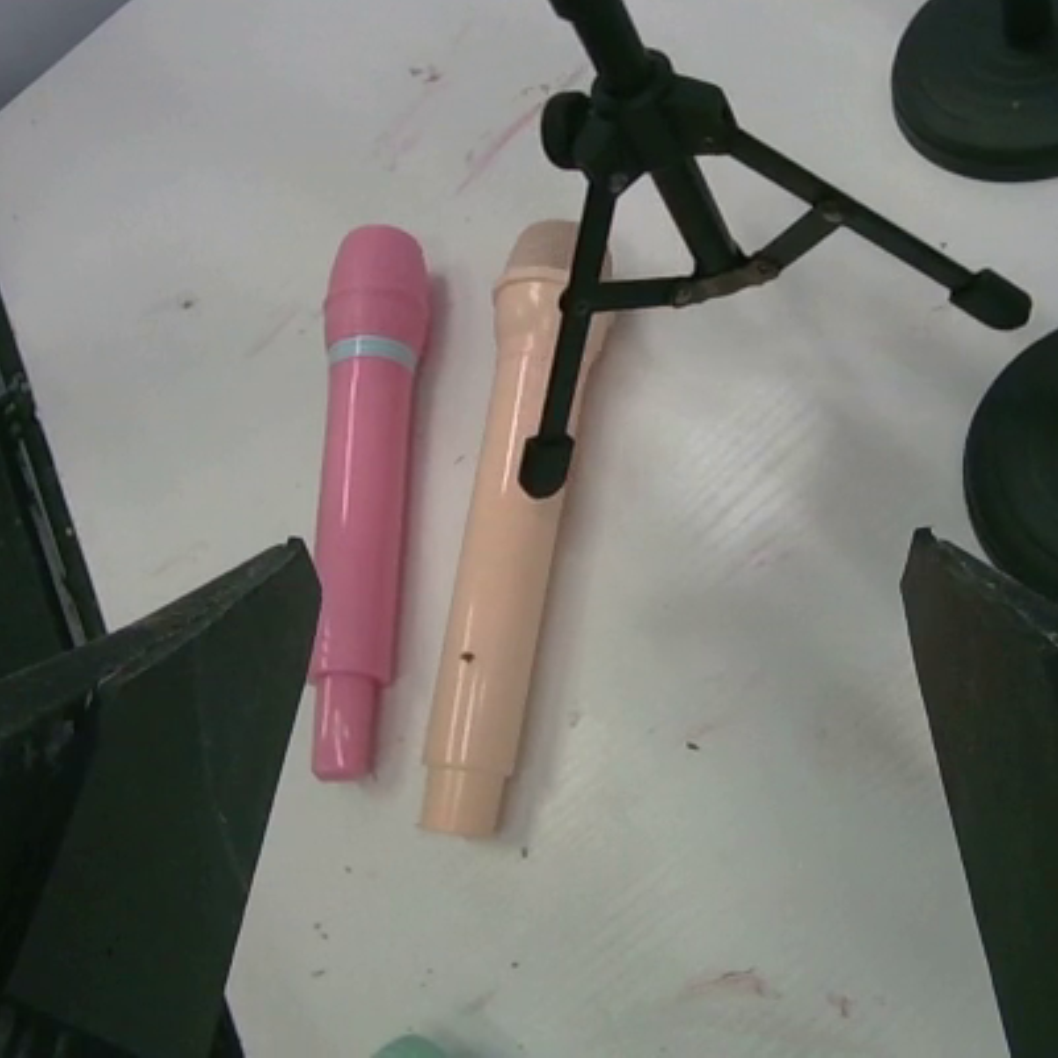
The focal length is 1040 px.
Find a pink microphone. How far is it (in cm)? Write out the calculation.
Location: (375, 286)
Opposite edges: (357, 775), (380, 227)
Span in the image = sqrt((380 - 357)^2 + (775 - 227)^2) = 548 px
True span ≈ 23.1 cm
Distance = focal length * true span / span in the image = 1040 * 23.1 / 548 = 43.8 cm
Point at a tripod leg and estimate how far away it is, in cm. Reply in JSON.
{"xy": [547, 457], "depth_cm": 32.8}
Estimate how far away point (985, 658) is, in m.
0.12
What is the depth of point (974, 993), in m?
0.28
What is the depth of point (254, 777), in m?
0.13
